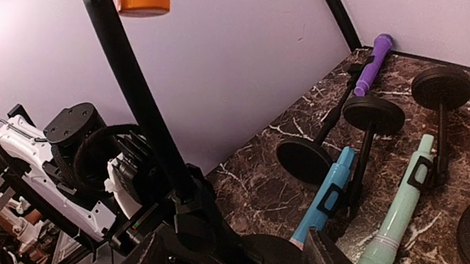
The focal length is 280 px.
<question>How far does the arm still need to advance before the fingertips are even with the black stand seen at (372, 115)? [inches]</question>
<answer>11.9</answer>
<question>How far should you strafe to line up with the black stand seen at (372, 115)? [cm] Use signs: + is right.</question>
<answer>22.1</answer>
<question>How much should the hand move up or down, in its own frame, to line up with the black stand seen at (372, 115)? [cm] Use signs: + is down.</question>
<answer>10.3</answer>
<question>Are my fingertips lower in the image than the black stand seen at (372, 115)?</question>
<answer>yes</answer>
